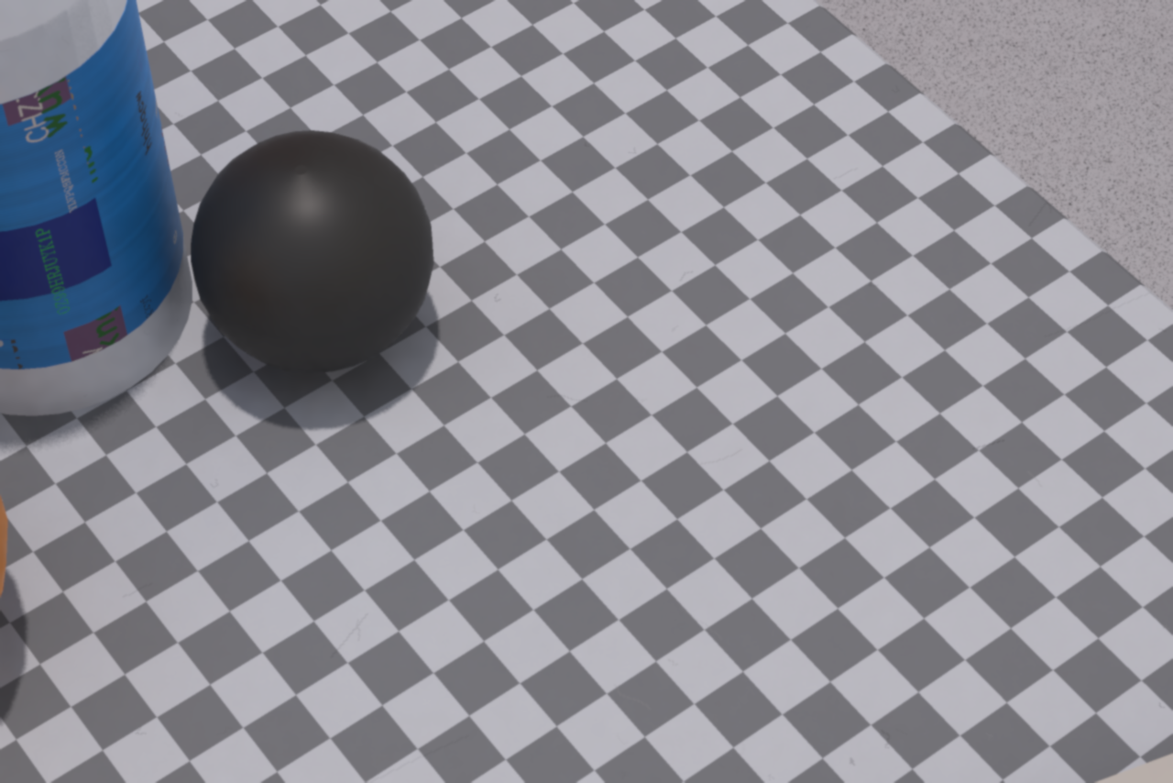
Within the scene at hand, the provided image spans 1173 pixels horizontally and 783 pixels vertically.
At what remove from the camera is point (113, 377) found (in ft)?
1.701

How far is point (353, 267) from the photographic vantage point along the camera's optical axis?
49.3cm

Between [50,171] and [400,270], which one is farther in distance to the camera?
[400,270]

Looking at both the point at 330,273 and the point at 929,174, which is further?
the point at 929,174

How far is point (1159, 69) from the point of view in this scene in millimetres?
1671

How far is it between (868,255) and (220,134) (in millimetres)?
142

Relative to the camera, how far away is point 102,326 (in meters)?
0.506

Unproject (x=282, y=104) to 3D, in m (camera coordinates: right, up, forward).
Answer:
(-0.066, 0.063, 0.571)

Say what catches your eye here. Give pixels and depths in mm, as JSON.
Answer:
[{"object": "ball", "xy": [312, 251], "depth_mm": 490}]

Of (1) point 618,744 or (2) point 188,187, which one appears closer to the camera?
(1) point 618,744

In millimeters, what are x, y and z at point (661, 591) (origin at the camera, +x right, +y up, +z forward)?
(14, -38, 493)

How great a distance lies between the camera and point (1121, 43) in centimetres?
168.5

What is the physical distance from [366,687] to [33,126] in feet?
0.385

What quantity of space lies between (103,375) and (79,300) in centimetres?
2.4

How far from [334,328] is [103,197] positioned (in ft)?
0.163

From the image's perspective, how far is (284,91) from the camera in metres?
0.574

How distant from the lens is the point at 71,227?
1.582 feet

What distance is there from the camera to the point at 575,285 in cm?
53.9
